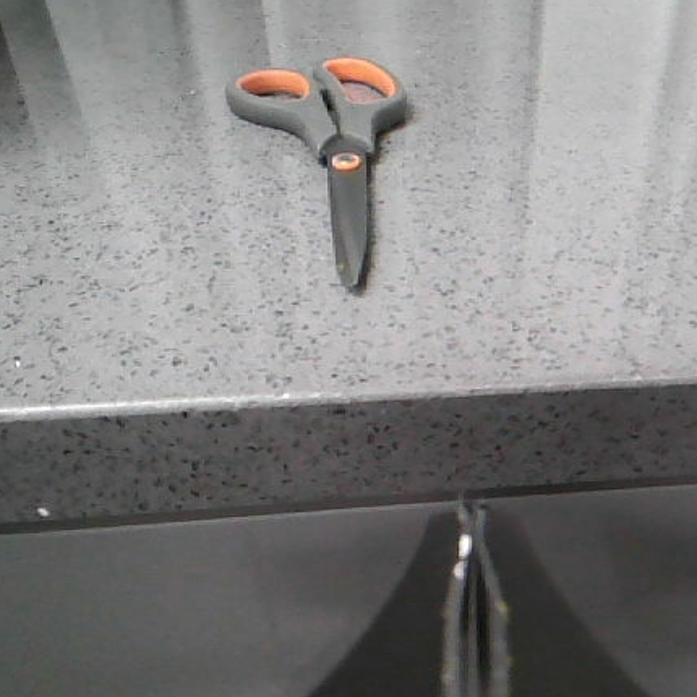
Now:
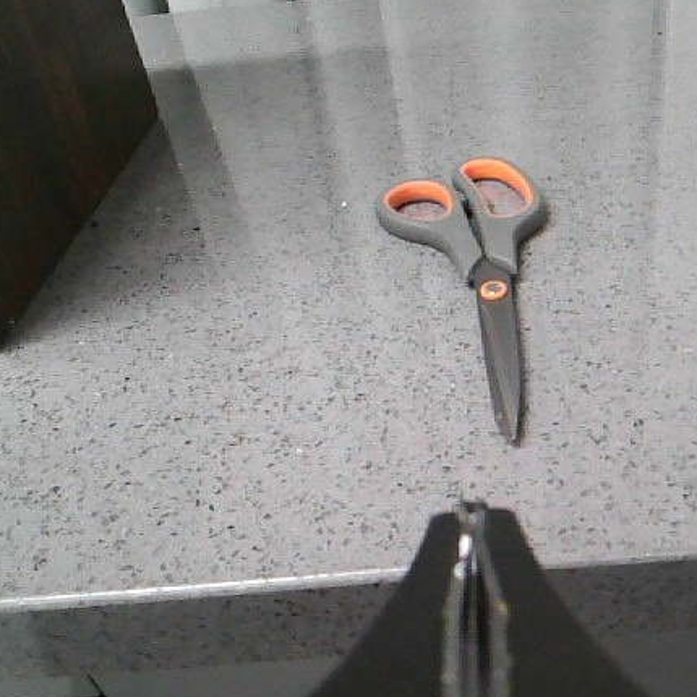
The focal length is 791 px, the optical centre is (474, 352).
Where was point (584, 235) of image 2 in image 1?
[447, 131]
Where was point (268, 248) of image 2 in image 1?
[100, 123]
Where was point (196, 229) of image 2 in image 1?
[20, 103]
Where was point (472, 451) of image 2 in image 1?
[309, 298]
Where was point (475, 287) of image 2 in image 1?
[327, 161]
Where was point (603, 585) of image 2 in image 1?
[440, 423]
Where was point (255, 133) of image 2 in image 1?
[101, 30]
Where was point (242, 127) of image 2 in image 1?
[87, 24]
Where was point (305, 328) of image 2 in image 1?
[133, 190]
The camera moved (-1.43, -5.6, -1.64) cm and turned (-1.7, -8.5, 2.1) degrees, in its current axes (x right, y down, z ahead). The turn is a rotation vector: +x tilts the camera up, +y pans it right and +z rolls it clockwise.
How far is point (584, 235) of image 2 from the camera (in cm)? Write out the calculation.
Same point in image 1: (447, 131)
Lens distortion: small
Corrected for the turn = (447, 131) rotated by (1.7, 8.5, -2.1) degrees = (556, 103)
Disparity in y = 103 - 235 = -132 px
Pixels from centre = 103 - 352 = -249 px
Depth = (focal length × move down - pixels from centre × move ahead) / disparity = (791 × (-5.6) - (-249) × (-1.64)) / (-132) = (-4429.6 - 408.36) / (-132) = -4837.96 / (-132) = 36.7 cm
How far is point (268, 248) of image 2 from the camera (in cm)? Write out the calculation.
Same point in image 1: (100, 123)
Lens distortion: small
Corrected for the turn = (100, 123) rotated by (1.7, 8.5, -2.1) degrees = (225, 122)
Disparity in y = 122 - 248 = -126 px
Pixels from centre = 122 - 352 = -230 px
Depth = (focal length × move down - pixels from centre × move ahead) / disparity = (791 × (-5.6) - (-230) × (-1.64)) / (-126) = (-4429.6 - 377.2) / (-126) = -4806.8 / (-126) = 38.1 cm
